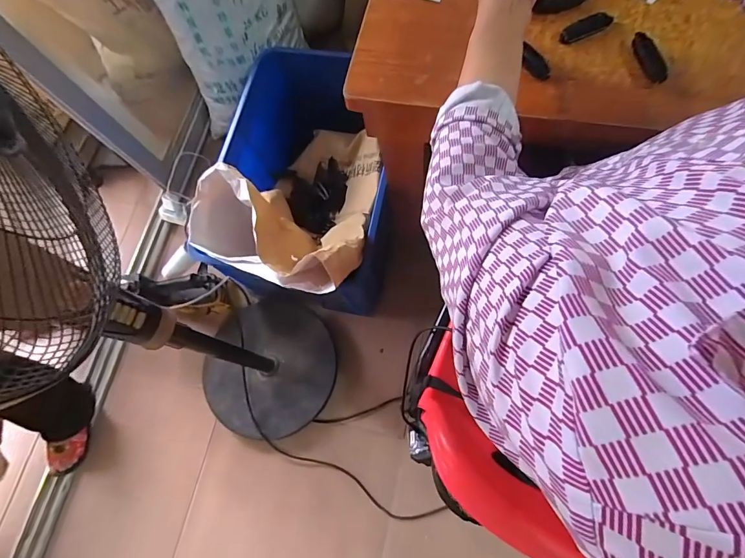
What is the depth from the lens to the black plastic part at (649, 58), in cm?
51.3
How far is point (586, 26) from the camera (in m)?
0.538
